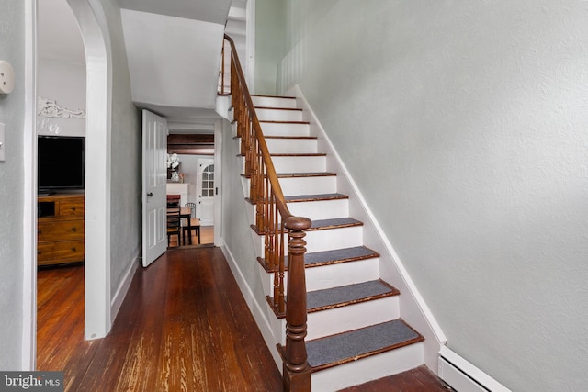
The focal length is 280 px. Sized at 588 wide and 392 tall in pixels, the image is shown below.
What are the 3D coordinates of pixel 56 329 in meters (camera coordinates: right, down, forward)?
(-1.86, 1.04, 2.18)

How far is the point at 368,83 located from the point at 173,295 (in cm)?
275

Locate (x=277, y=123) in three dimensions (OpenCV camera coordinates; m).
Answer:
(-0.19, -0.86, 3.29)

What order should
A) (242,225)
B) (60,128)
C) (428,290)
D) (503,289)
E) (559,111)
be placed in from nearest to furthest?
(559,111) < (503,289) < (428,290) < (242,225) < (60,128)

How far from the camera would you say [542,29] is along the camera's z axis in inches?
46.3

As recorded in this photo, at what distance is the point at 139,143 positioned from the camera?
3.83m

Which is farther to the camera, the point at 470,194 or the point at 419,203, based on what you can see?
the point at 419,203

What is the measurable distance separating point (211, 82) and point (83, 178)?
231 cm

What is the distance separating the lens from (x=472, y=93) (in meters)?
1.47

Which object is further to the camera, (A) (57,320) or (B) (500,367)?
(A) (57,320)

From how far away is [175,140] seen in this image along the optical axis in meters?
7.10

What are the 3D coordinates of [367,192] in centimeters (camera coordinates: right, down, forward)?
(62, -3, 237)

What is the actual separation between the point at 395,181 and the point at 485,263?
2.62 ft

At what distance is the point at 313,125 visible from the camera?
3.31 m

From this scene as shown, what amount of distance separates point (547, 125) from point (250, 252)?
7.23 feet

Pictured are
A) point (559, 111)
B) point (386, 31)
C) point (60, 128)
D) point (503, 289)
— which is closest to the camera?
point (559, 111)

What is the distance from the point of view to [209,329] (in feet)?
7.28

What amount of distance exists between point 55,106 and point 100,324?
3.37 m

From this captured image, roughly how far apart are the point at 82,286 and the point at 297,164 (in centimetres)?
266

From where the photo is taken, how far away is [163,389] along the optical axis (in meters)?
1.58

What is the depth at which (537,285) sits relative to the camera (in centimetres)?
121

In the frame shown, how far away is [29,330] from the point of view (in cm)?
102

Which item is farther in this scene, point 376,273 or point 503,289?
point 376,273
